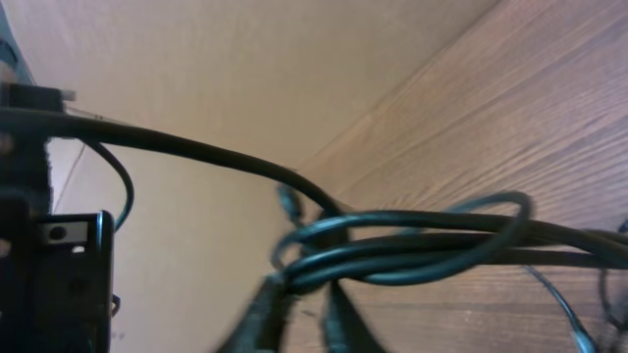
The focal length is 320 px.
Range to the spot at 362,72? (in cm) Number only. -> 67.5
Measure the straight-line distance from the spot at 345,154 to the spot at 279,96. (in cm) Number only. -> 22.8
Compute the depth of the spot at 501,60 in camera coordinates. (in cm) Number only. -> 47.5
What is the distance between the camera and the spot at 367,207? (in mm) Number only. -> 705
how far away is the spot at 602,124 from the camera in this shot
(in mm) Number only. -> 345
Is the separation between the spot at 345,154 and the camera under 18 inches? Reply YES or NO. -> NO
